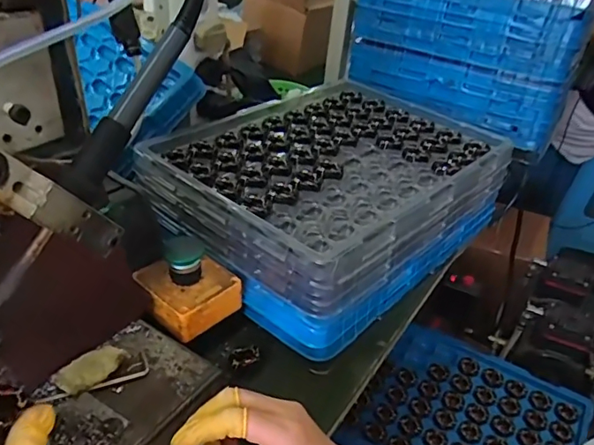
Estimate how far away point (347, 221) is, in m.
0.556
